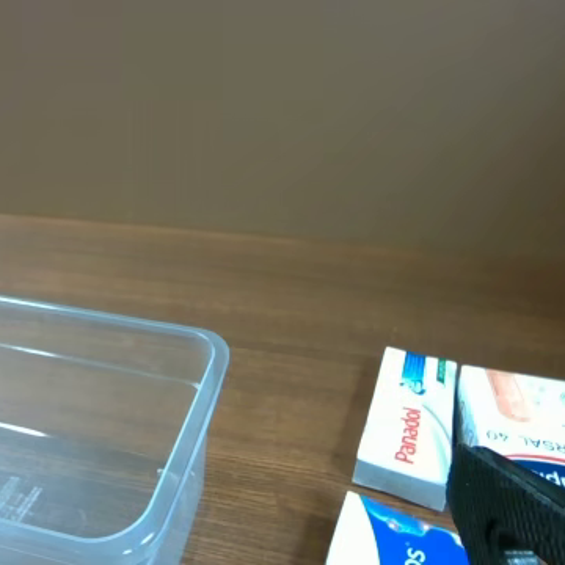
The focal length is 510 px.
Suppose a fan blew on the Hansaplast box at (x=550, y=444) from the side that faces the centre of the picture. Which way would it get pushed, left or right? right
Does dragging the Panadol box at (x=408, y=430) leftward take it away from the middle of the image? no
